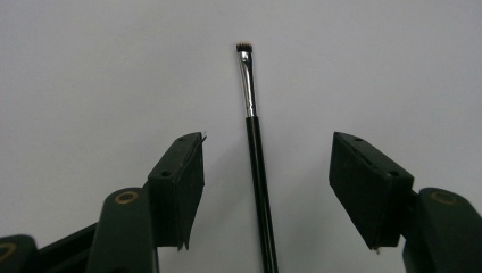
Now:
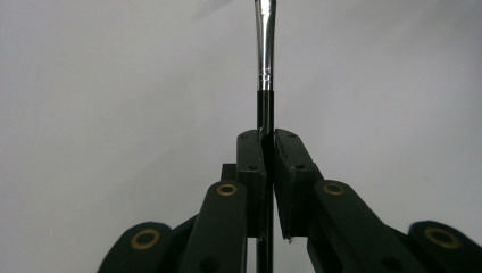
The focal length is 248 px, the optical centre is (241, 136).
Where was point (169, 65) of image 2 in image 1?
[175, 20]
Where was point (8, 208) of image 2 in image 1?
[4, 217]
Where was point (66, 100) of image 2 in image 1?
[48, 75]
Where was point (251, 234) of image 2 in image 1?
on the gripper
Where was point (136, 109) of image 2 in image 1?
[140, 84]
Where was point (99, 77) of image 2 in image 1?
[86, 42]
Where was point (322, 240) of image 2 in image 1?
on the gripper
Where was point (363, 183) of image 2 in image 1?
[429, 171]
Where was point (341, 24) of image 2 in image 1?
out of view
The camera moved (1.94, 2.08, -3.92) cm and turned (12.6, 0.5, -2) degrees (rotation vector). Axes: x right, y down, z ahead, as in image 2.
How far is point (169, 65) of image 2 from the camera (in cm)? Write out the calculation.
Match in image 1: (175, 20)
Lens distortion: small
Corrected for the turn = (175, 20) rotated by (-12.6, -0.5, 2) degrees = (180, 79)
Parallax in y = 79 - 65 = 14 px
Pixels from centre = 79 - 136 = -57 px
Depth = (focal length * move down - pixels from centre * move ahead) / parallax = (248 * 2.08 - (-57) * (-3.92)) / 14 = (515.84 - 223.44) / 14 = 292.4 / 14 = 20.9 cm
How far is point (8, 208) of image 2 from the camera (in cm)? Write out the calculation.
Match in image 1: (4, 217)
Lens distortion: small
Corrected for the turn = (4, 217) rotated by (-12.6, -0.5, 2) degrees = (-29, 274)
Parallax in y = 274 - 208 = 66 px
Pixels from centre = 274 - 136 = 138 px
Depth = (focal length * move down - pixels from centre * move ahead) / parallax = (248 * 2.08 - 138 * (-3.92)) / 66 = (515.84 - (-540.96)) / 66 = 1056.8 / 66 = 16.0 cm
